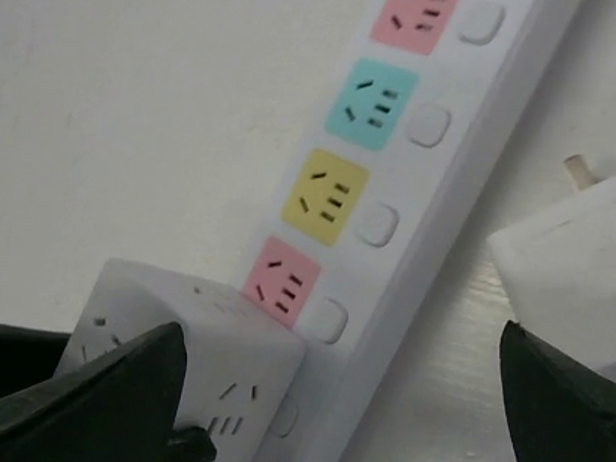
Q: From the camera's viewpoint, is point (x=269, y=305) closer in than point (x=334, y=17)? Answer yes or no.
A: yes
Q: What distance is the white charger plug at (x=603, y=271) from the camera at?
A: around 17.7 cm
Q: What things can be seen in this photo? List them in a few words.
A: Power strip, white cube with outlet slots, black gripper fingers, white object at right
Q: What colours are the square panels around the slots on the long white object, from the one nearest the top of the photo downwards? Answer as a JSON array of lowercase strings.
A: ["pink", "blue", "yellow", "pink"]
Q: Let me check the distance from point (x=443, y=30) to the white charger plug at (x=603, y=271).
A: around 11.1 cm
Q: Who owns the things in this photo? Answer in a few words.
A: Can't tell from the photo
